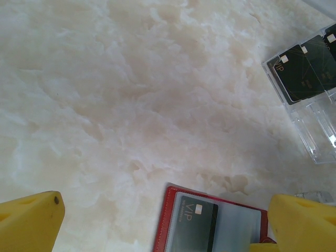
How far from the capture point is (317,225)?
6.7 centimetres

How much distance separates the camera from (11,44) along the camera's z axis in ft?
0.78

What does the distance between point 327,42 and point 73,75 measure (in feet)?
1.24

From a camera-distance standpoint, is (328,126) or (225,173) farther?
(328,126)

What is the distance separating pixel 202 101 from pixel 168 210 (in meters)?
0.16

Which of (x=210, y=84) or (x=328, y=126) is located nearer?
(x=210, y=84)

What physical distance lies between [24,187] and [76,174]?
5.2 cm

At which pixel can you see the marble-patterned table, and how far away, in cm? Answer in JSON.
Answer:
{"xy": [131, 94], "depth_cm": 27.2}

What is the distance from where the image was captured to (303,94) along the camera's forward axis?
13.41 inches

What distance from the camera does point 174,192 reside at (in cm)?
25.8

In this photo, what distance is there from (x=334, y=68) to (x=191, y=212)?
12.11 inches

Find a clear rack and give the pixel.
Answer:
(315,131)

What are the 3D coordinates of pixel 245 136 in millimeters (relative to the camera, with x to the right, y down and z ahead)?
(125, 13, 317)

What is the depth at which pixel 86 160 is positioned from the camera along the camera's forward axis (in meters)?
0.24

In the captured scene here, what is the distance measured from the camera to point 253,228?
27.5 centimetres

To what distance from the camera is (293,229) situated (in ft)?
0.26

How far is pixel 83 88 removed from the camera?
254 millimetres

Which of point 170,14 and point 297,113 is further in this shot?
point 297,113

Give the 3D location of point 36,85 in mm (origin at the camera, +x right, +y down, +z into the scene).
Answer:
(-149, -49, 237)
